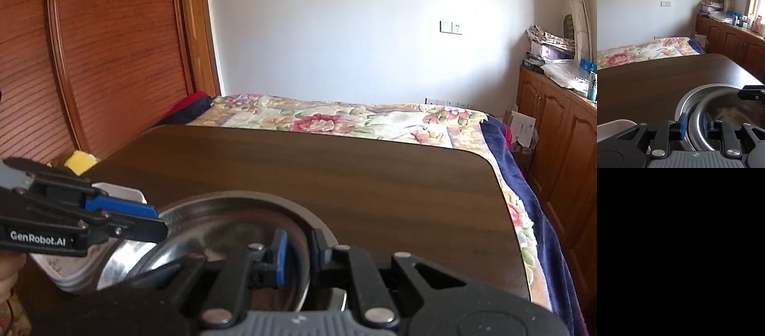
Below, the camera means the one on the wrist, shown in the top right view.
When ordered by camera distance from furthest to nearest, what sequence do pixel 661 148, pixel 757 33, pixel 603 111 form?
pixel 757 33
pixel 603 111
pixel 661 148

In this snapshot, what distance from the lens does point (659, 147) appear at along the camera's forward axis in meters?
0.07

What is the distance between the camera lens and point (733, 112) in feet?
0.65

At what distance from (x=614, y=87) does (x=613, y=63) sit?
0.76m

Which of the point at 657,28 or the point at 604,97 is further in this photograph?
the point at 657,28

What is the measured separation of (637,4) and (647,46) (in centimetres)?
95.7

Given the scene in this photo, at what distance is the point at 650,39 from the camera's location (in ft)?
6.65

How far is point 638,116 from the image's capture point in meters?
0.24

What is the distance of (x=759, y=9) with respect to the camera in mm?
1388

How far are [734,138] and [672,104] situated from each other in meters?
0.20

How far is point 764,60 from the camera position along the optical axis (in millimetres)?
1089

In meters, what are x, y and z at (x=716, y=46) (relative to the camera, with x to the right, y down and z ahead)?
(0.510, -0.556, 1.775)

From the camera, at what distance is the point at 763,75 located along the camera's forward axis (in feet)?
3.72

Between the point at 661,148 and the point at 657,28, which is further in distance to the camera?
the point at 657,28

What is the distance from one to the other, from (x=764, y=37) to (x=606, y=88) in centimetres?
144.5

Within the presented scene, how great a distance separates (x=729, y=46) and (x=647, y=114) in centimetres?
156.8

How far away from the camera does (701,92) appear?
0.640 feet

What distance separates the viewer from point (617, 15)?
156.6 cm

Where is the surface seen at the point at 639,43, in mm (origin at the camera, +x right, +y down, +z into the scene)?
(-457, -427, 1276)

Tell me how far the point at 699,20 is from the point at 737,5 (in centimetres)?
71.8

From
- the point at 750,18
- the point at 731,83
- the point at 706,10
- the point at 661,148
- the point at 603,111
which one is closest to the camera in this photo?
the point at 661,148

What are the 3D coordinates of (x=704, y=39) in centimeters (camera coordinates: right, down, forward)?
(36.7, -72.9, 196.9)

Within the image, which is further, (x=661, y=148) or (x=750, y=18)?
(x=750, y=18)
